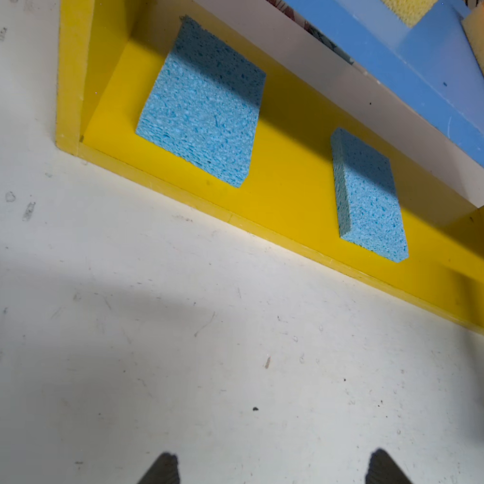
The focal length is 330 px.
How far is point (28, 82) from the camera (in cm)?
19.5
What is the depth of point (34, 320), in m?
0.156
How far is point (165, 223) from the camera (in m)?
0.212
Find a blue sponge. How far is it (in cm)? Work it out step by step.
Position in the image: (201, 111)
Edge pixels: (157, 77), (257, 122)
Size in the image = √((257 - 157)² + (122 - 77)²) = 110 px
Actual size ≈ 7.6 cm
Depth = focal length × actual size / size in the image = 330 × 7.6 / 110 = 22.8 cm
